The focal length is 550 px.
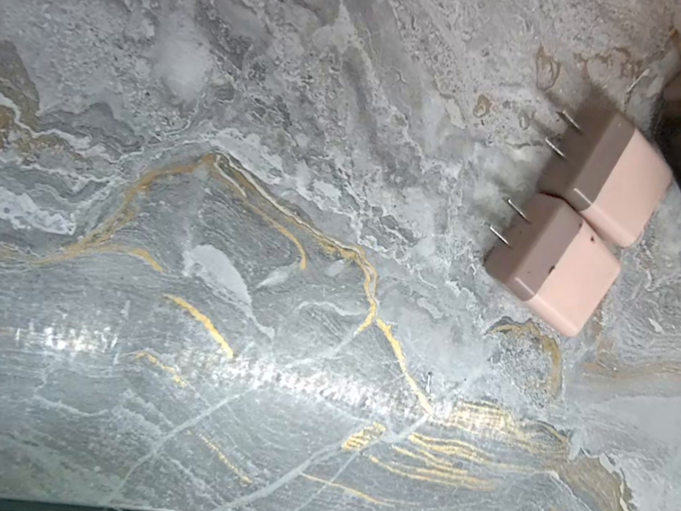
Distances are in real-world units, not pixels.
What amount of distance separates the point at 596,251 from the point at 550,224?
0.02 m

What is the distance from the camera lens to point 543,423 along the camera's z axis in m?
0.26

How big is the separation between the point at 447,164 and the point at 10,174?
14.4 centimetres

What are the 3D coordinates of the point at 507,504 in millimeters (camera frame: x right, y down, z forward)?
(82, 114, 260)

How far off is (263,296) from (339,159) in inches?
2.20

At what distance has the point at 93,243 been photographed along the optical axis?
0.21 metres

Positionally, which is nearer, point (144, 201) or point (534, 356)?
point (144, 201)

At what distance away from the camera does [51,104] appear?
7.74 inches

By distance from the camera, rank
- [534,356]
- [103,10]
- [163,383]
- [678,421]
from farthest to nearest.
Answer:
[678,421], [534,356], [163,383], [103,10]

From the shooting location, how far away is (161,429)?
0.732 ft

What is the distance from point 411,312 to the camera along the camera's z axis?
23.1 centimetres

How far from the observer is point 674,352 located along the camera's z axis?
26.2cm

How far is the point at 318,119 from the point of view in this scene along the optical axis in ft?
0.69

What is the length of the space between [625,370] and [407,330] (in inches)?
4.75

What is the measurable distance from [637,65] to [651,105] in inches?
0.74

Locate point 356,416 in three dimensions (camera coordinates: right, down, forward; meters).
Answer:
(0.009, 0.063, 0.236)

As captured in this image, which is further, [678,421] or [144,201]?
[678,421]

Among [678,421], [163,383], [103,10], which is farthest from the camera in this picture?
[678,421]

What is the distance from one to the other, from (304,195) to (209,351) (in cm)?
6.4

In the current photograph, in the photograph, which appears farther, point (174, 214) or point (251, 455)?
point (251, 455)

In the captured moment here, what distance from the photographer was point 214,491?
23.2cm

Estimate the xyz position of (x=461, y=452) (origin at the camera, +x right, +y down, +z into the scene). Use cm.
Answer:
(5.7, 8.5, 24.9)

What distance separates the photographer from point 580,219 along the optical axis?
20.7cm
